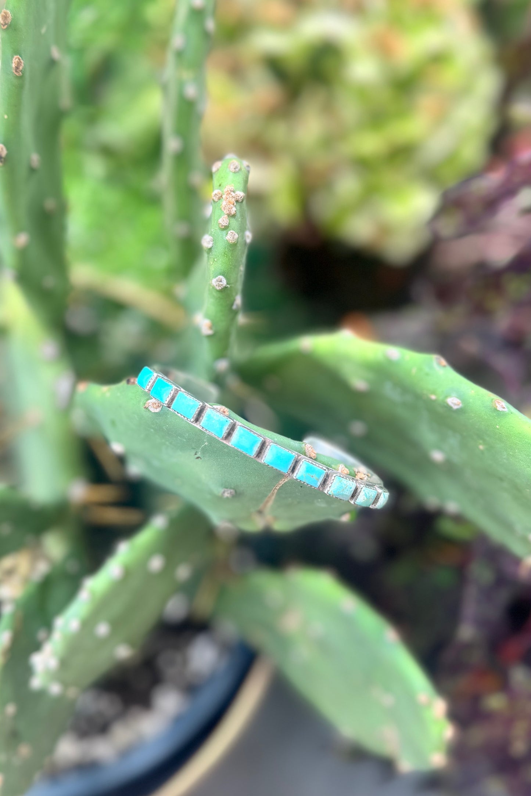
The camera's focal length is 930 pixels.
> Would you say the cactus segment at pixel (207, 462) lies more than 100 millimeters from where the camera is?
Yes
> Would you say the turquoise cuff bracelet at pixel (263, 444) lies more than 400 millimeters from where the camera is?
No
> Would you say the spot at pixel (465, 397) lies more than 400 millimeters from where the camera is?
No
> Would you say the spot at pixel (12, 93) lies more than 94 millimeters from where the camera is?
Yes
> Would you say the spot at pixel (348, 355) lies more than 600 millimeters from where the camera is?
No
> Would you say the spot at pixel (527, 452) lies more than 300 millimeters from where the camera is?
No
